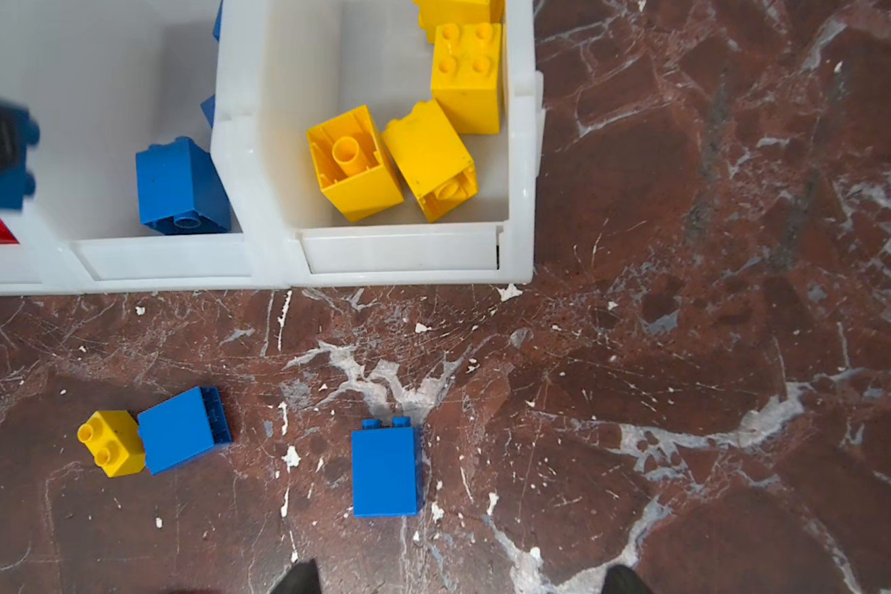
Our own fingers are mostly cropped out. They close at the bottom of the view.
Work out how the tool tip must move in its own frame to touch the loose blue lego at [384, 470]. left 0.037 m / down 0.071 m / forward 0.105 m
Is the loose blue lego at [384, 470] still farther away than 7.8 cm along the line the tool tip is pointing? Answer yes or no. yes
